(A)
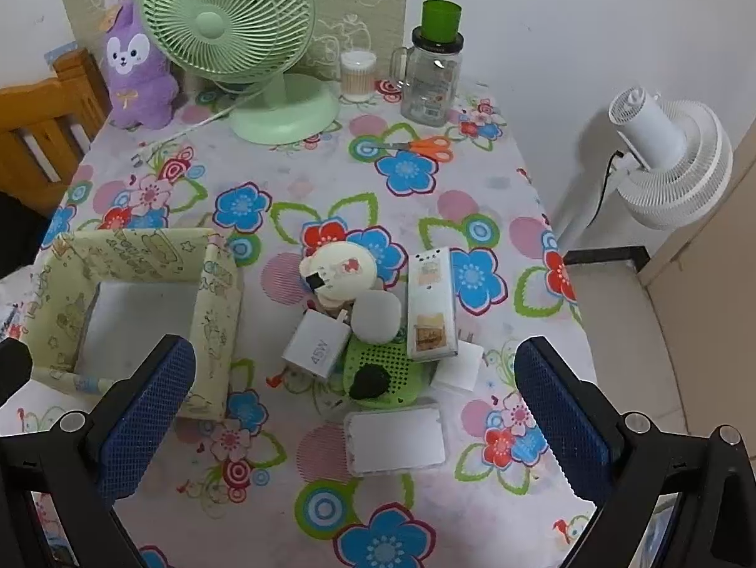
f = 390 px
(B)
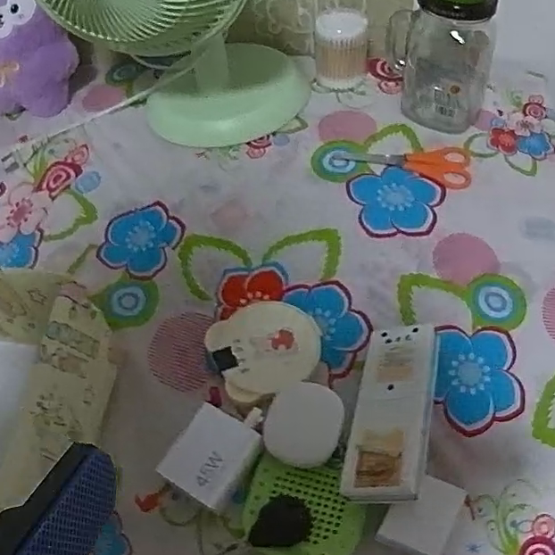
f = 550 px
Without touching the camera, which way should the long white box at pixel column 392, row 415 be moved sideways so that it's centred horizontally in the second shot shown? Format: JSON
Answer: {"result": "left"}
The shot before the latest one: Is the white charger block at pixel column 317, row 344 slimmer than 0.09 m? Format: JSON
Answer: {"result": true}
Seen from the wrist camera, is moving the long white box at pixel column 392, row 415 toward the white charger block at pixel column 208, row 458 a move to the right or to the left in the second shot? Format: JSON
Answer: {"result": "left"}
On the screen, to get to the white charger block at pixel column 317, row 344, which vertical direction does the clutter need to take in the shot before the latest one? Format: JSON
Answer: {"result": "up"}
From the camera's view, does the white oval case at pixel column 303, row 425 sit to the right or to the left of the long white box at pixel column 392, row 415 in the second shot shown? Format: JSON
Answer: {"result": "left"}
